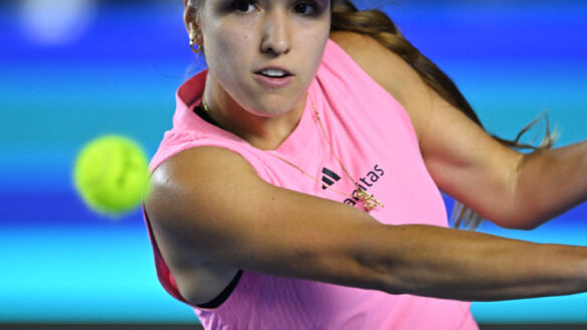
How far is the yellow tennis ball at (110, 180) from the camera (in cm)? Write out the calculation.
Edges: (110, 134), (110, 216)
Actual size ≈ 9.4 cm
Apparent size = 216 − 134 = 82 px
Focal length ≈ 8060 px
Distance = focal length × actual size / apparent size = 8060 × 9.4 / 82 = 924.0 cm
